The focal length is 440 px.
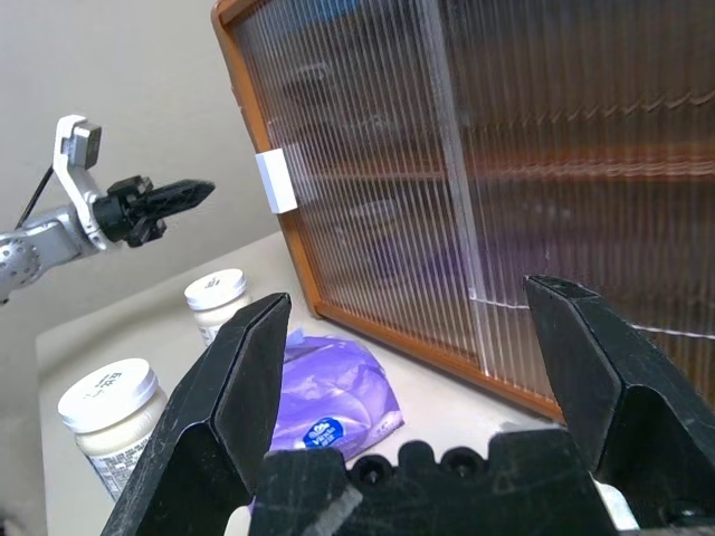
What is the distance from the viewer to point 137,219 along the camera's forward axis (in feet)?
1.493

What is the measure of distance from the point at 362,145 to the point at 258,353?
250mm

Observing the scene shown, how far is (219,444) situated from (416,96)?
0.235 metres

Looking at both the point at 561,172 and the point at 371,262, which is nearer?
the point at 561,172

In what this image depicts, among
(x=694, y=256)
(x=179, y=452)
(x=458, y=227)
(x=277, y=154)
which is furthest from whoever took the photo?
(x=277, y=154)

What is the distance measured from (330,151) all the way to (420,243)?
0.353 feet

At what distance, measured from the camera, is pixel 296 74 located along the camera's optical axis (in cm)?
34.2

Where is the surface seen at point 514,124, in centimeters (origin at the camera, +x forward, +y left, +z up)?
(21.7, -7.9, 7.0)

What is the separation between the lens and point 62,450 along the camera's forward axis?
1.189 feet

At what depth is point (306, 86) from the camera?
1.105ft

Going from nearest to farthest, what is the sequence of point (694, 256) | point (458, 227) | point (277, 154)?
1. point (694, 256)
2. point (458, 227)
3. point (277, 154)

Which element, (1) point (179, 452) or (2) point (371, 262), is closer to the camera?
(1) point (179, 452)

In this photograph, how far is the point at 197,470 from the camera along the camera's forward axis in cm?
6.6

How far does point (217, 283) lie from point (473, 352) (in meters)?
0.238

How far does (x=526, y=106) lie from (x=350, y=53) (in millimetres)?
131

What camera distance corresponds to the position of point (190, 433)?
0.064 metres

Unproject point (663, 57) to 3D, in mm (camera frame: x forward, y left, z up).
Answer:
(162, -114, 77)

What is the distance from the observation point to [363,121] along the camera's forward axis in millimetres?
299

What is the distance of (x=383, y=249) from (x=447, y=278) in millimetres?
64

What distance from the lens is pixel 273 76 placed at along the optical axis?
0.368m

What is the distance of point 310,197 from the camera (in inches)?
15.37

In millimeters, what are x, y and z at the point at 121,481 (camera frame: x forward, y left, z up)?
(268, 146, -135)

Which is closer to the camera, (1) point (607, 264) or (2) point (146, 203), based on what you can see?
(1) point (607, 264)
